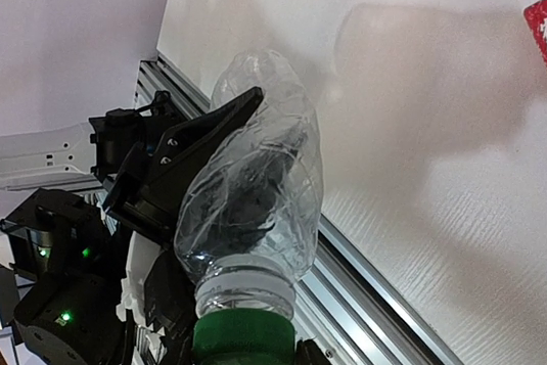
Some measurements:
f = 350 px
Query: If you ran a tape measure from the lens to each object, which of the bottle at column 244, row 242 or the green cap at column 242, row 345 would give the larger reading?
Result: The bottle.
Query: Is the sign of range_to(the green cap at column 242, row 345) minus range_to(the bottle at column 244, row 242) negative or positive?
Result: Negative.
